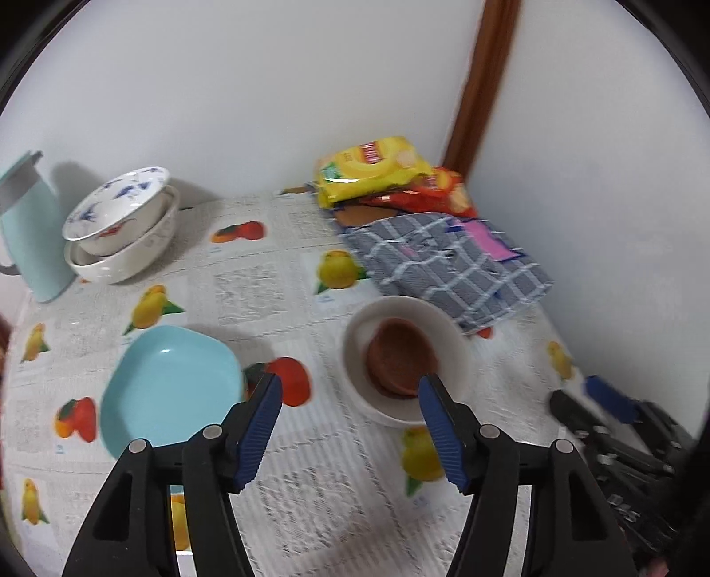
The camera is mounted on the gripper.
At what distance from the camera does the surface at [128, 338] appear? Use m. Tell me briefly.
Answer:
Estimated at 0.236 m.
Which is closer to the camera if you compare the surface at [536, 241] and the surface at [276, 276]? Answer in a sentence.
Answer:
The surface at [276, 276] is in front.
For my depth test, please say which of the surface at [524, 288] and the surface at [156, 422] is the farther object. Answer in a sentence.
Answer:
The surface at [524, 288] sits farther back.
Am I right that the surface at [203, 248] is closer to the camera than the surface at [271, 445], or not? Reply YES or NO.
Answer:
NO
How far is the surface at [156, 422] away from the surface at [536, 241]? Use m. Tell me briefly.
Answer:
Approximately 0.660 m.
